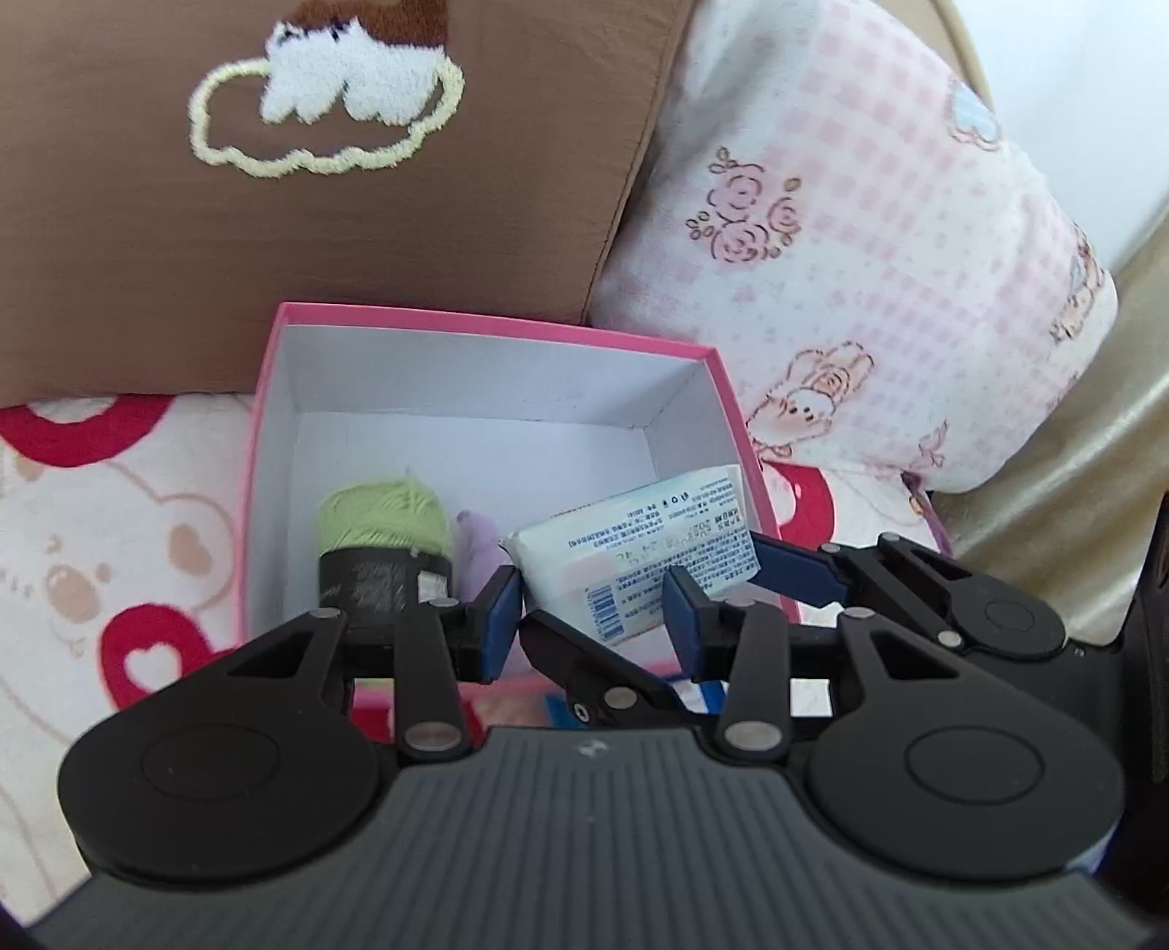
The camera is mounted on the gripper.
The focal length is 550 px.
**Would the green yarn ball near column 384, row 511 need a longer hook than the white printed tissue packet near column 657, row 533 to pull it in to the camera?**
yes

**Which side of the photo is the green yarn ball near column 384, row 511 on, left or right?**
left

**Would cropping away the right half of this picture keep the green yarn ball near column 384, row 511 in view?**
yes

**Towing the white printed tissue packet near column 657, row 533 and the green yarn ball near column 384, row 511 away from the lens together, is the white printed tissue packet near column 657, row 533 the trailing one?**
yes

